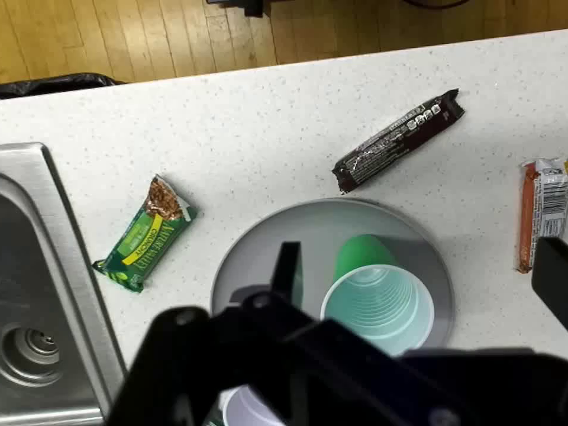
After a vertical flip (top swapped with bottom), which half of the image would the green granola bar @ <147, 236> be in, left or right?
left
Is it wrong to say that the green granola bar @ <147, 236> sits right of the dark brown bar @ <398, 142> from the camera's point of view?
yes
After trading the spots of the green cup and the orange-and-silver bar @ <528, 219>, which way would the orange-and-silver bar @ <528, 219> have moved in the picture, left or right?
left
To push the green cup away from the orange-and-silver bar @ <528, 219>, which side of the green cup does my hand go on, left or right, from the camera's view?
right
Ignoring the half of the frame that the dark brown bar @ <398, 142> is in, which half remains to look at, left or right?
left
